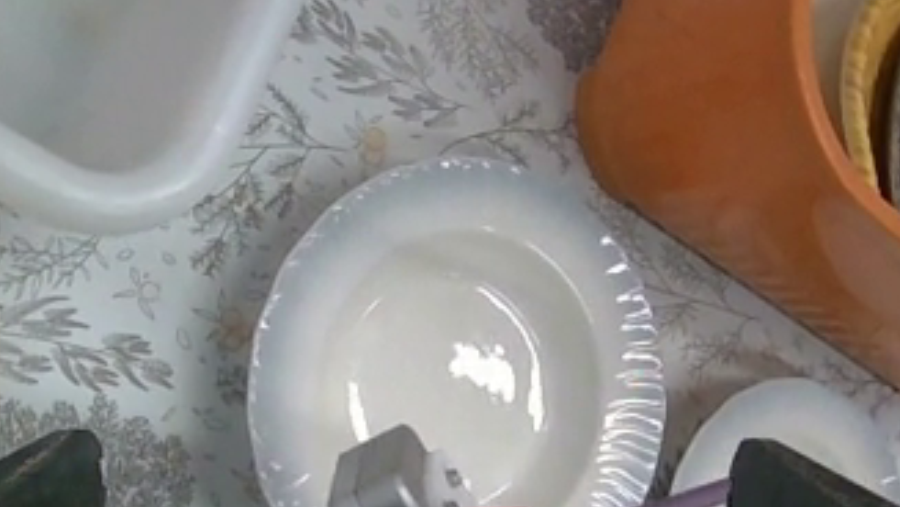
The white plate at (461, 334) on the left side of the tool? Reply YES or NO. NO.
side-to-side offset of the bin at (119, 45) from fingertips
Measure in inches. Around 4.8 in left.
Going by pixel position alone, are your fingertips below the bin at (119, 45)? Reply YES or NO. YES.
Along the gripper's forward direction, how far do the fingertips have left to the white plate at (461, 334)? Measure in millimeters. Still 239 mm.
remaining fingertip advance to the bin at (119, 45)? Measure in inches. 11.0 in or so.
